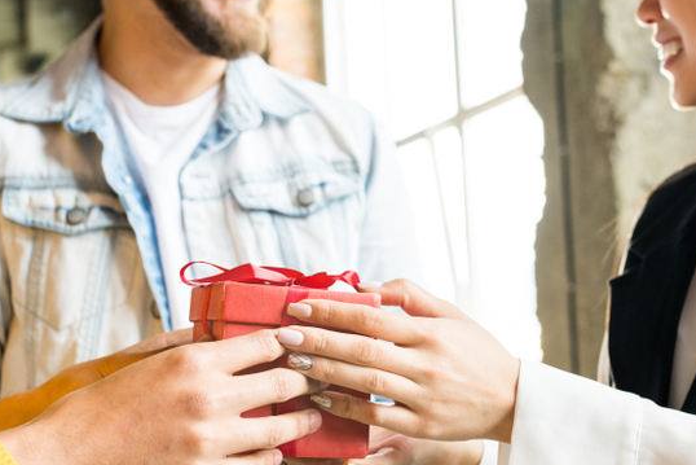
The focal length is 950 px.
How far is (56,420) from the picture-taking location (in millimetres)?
683

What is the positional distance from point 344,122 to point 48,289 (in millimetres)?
449

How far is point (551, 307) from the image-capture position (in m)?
1.63

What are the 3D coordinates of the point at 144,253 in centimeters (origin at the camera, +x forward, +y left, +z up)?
(115, 25, -3)

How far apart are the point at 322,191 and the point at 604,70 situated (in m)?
0.65

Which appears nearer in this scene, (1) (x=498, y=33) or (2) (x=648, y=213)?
(2) (x=648, y=213)

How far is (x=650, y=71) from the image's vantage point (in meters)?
1.66

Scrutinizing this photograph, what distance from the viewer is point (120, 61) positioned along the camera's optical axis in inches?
51.5

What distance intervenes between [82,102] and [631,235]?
28.3 inches

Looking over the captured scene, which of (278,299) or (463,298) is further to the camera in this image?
(463,298)

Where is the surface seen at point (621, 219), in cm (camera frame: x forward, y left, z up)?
(149, -43, 2)

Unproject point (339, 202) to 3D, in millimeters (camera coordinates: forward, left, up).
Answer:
(1245, 11, 38)

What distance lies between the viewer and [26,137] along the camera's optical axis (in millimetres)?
1191

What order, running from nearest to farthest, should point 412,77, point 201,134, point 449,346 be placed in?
point 449,346
point 201,134
point 412,77

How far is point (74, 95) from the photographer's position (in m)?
1.22

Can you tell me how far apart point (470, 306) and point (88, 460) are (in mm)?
1242

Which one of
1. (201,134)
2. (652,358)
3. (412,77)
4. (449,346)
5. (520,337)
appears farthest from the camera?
(412,77)

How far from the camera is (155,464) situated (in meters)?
0.70

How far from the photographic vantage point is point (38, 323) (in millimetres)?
1131

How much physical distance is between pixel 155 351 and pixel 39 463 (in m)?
0.32

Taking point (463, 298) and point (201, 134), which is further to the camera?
point (463, 298)

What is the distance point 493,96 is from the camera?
6.12 ft

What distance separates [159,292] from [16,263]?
0.57ft
